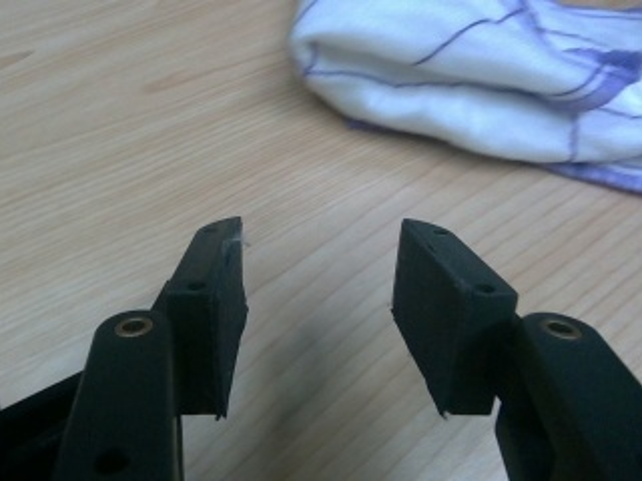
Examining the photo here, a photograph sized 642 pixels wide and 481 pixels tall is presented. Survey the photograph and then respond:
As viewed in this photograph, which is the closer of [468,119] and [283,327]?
[283,327]

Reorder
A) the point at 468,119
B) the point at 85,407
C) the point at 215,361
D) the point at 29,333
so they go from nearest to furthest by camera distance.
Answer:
1. the point at 85,407
2. the point at 215,361
3. the point at 29,333
4. the point at 468,119

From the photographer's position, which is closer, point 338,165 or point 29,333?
point 29,333

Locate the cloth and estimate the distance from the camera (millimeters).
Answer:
[506, 81], 153 millimeters

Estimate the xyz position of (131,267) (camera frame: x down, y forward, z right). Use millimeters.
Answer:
(9, 136, -62)

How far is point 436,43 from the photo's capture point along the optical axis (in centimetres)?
14.8

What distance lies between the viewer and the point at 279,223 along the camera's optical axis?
0.149 metres

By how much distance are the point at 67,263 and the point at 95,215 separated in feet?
0.064

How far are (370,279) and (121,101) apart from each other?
126 mm

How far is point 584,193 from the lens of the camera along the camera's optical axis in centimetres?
16.5

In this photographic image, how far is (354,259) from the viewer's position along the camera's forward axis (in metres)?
0.144

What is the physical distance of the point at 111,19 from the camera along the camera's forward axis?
20.3 cm

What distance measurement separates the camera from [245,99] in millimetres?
180

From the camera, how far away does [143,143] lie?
0.537 feet

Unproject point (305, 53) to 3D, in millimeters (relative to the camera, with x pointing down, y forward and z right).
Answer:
(-67, 155, -6)

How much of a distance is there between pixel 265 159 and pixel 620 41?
169 mm

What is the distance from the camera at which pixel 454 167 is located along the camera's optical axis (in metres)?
0.167

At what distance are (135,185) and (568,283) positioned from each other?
150mm
